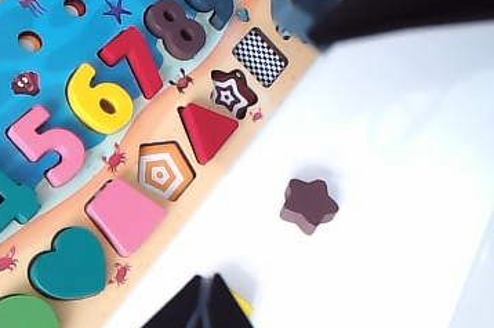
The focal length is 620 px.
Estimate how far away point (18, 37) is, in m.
0.329
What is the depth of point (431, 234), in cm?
39.1
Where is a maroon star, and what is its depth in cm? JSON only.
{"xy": [309, 206], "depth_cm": 36.2}
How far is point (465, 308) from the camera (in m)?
0.403
